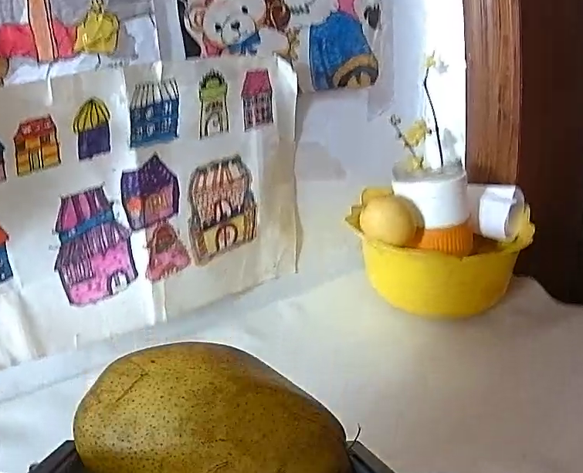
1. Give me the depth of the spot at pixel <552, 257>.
The spot at pixel <552, 257> sits about 30.9 in away.
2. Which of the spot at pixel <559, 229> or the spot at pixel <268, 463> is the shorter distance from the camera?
The spot at pixel <268, 463>, it seems.
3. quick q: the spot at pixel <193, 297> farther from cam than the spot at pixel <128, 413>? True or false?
true
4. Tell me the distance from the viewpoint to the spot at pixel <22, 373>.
It's 20.4 in away.
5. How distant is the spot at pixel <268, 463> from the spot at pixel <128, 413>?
Best guess: 1.2 in.
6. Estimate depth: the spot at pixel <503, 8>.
Depth: 23.8 in.
